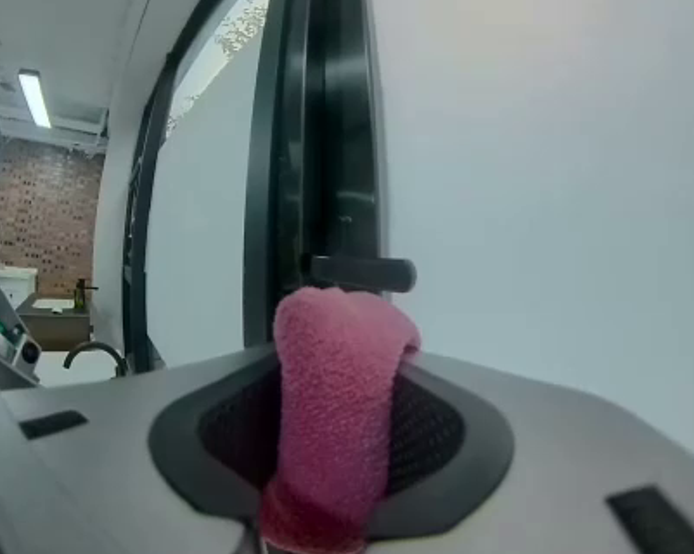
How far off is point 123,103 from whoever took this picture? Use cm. 146.2cm
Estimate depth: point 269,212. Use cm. 27.7cm
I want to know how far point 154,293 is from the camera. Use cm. 111.3cm
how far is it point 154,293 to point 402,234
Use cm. 131.1cm
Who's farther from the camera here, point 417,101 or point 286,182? Point 286,182
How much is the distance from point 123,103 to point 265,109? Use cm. 247.0cm
